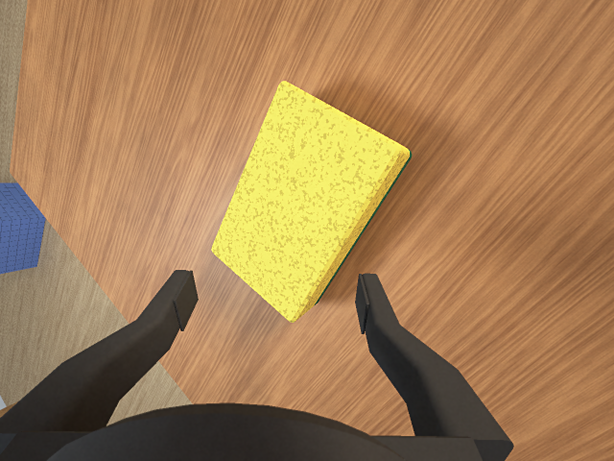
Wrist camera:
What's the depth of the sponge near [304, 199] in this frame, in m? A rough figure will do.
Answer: 0.15
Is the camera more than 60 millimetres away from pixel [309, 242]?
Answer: yes
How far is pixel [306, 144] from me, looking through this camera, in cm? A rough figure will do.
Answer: 14
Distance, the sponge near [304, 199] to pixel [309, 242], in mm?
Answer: 22
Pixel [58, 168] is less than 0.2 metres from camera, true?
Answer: no
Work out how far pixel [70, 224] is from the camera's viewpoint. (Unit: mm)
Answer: 330
